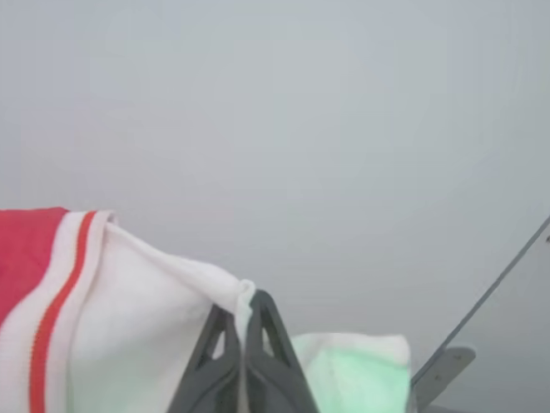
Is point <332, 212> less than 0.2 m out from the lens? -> No
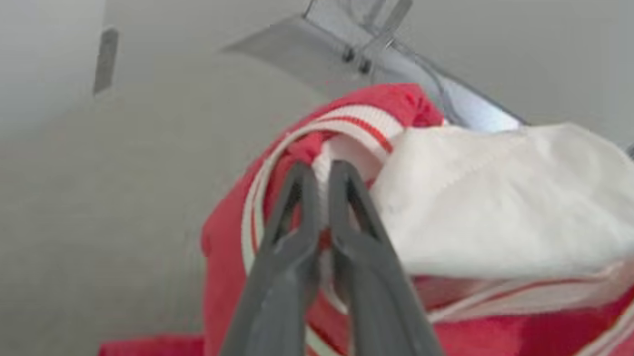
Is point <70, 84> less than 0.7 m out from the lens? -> Yes
